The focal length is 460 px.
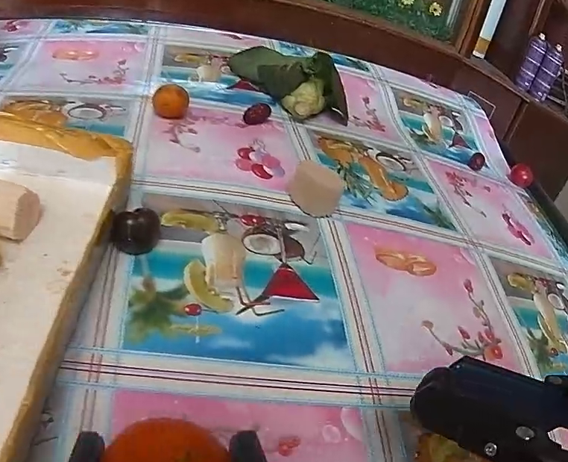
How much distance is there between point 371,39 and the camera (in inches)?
50.86

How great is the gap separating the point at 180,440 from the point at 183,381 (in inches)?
4.50

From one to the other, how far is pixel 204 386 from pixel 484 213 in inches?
14.04

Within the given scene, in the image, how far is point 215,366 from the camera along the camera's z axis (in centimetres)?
21.2

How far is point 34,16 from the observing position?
1068 millimetres

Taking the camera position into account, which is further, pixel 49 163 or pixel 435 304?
pixel 435 304

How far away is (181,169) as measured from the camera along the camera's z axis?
329 mm

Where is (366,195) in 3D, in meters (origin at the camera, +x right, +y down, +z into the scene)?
(0.069, -0.030, 0.378)

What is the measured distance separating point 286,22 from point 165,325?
3.944 feet

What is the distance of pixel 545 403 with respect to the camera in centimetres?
15.0

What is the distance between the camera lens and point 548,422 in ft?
0.463

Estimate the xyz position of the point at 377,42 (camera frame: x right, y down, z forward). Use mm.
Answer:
(308, -574, 1299)

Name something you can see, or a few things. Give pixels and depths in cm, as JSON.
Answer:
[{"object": "pale chunk", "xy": [314, 188], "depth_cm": 31.8}, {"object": "dark plum", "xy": [136, 230], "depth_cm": 24.5}, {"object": "counter", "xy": [394, 275], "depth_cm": 31.0}, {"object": "tray", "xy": [52, 334], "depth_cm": 15.2}]

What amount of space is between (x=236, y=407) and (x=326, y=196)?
168 millimetres

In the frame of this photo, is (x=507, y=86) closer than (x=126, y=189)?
No

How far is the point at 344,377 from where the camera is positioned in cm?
23.2

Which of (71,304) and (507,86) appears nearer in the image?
(71,304)

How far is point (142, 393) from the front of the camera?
0.187 metres
